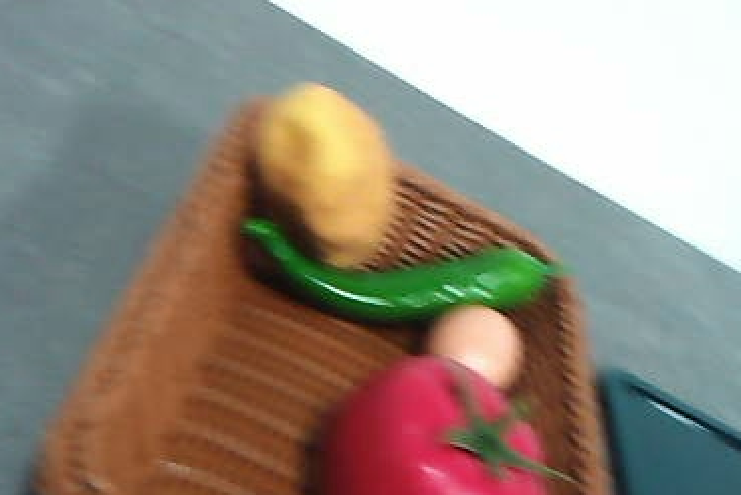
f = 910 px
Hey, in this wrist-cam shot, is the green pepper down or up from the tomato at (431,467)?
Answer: up
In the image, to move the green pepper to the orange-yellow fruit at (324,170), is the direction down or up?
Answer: up
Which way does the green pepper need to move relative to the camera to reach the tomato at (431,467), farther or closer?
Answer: closer
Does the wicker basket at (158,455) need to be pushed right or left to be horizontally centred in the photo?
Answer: right
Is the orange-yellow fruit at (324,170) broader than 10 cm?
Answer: no
